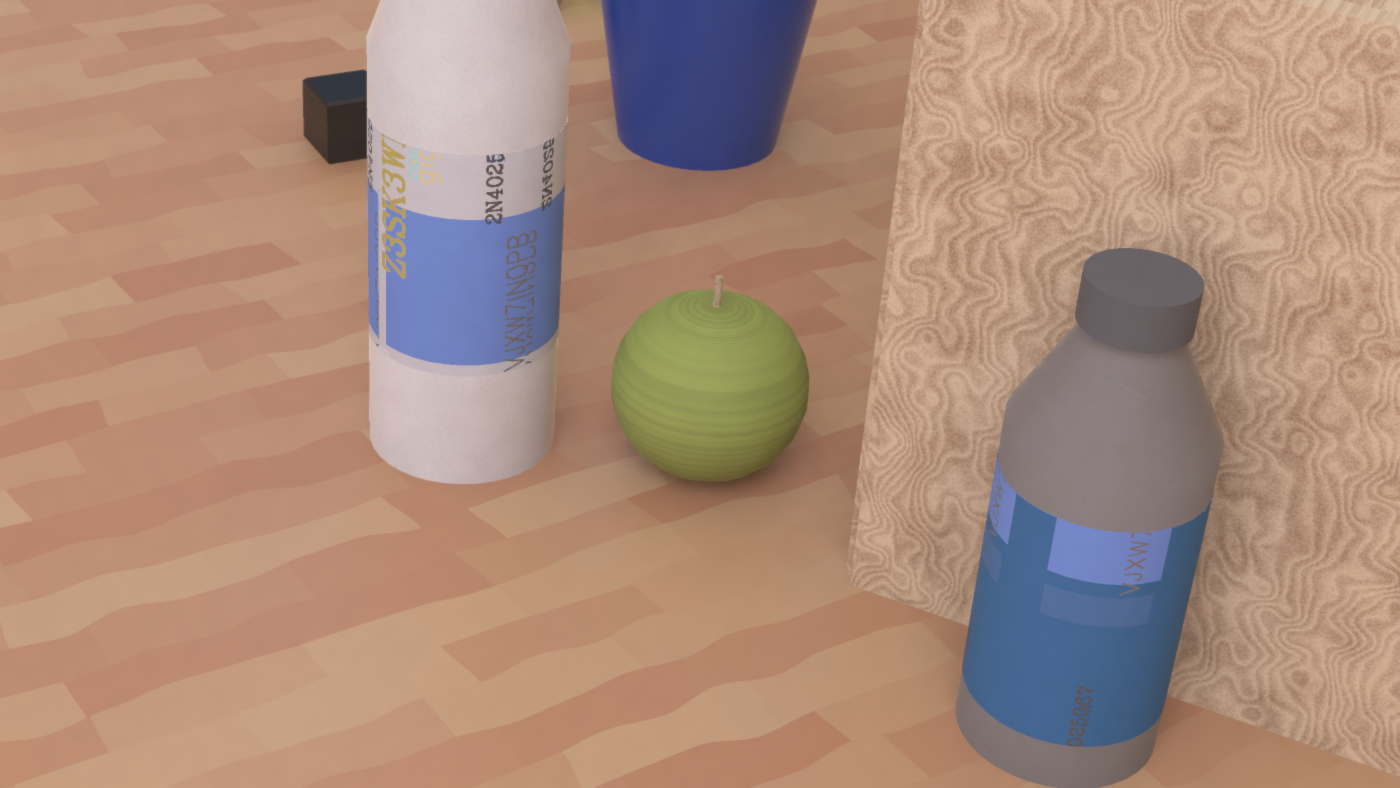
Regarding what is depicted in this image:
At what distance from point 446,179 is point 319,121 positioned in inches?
9.96

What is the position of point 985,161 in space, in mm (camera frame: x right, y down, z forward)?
(76, -61, 594)

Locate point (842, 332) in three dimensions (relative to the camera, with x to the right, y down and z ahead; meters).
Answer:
(0.051, -0.022, 0.809)

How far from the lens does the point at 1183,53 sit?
21.86 inches

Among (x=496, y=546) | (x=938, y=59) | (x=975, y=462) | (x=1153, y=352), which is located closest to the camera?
(x=1153, y=352)

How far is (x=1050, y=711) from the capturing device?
595 millimetres

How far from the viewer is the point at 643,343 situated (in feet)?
2.285

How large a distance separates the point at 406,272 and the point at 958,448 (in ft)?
0.570

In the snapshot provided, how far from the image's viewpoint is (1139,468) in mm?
555

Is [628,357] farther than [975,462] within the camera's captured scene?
Yes

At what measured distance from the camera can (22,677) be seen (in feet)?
2.020

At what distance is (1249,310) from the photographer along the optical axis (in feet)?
1.898

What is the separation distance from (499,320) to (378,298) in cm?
3.9

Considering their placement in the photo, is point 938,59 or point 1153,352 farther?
point 938,59

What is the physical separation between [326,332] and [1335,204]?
1.208 feet

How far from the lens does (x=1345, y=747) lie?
0.625 metres

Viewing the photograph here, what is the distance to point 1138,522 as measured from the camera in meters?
0.561

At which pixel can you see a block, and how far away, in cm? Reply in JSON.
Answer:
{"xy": [336, 115], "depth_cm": 88.3}
